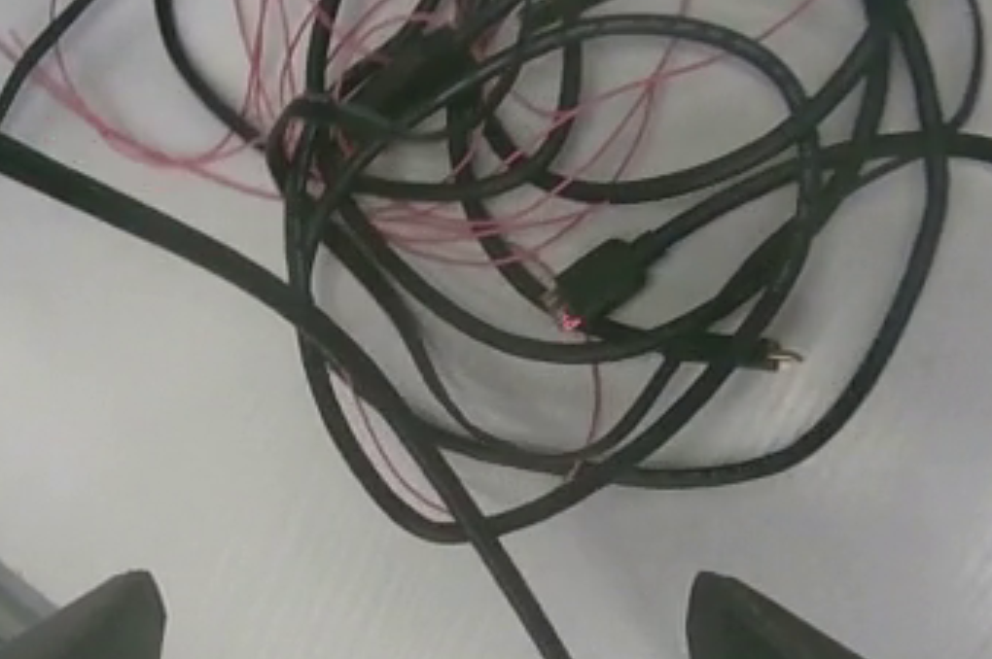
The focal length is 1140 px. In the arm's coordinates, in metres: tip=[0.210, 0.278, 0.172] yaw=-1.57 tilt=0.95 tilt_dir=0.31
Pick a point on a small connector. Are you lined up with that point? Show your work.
Small connector: pixel (608, 275)
Spot straight below the gripper: (663, 549)
Gap right in the image ≈ -0.012 m
Gap up in the image ≈ 0.070 m
Image right, in the arm's axes = (cos(yaw), sin(yaw)) = (cos(-1.57), sin(-1.57)) = (0.001, -1.000)
Image up, in the arm's axes = (-sin(yaw), cos(yaw)) = (1.000, 0.001)
Move = gap right × image right + gap up × image up = -0.012 × (0.001, -1.000) + 0.070 × (1.000, 0.001) = (0.070, 0.012) m
Target = tip + move = (0.210, 0.278) + (0.070, 0.012) = (0.280, 0.290) m
Distance to move = √(0.070² + 0.012²) = 0.071 m
Lined up (within 0.02 m)? 0.071 ≥ 0.02, so no
